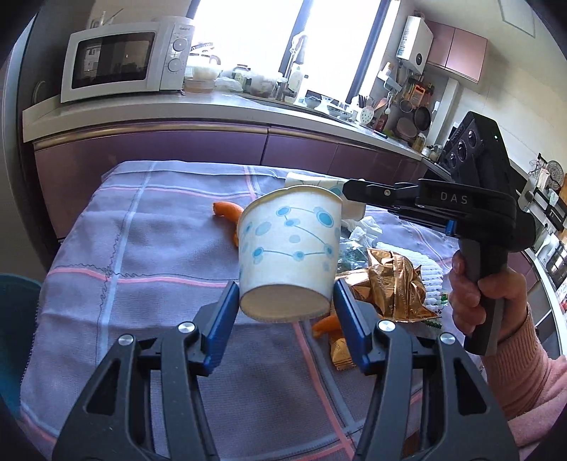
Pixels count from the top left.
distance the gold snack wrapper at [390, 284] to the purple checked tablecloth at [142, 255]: 10.0 inches.
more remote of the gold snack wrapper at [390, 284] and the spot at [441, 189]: The gold snack wrapper at [390, 284].
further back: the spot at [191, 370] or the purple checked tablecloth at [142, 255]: The purple checked tablecloth at [142, 255].
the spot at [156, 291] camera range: 6.2 inches.
